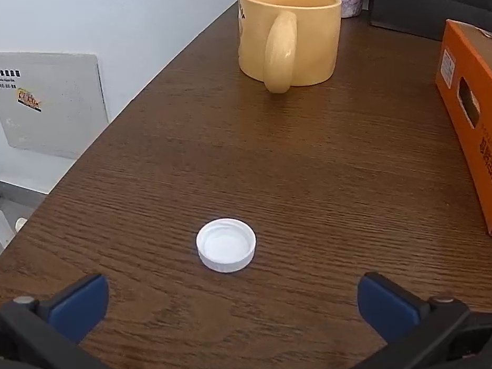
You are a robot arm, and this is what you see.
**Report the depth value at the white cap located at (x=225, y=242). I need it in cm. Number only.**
20.1

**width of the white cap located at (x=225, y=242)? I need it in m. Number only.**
0.030

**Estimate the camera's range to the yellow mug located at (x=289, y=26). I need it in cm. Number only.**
29.0

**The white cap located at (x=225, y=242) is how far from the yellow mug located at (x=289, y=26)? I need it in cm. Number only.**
18.3

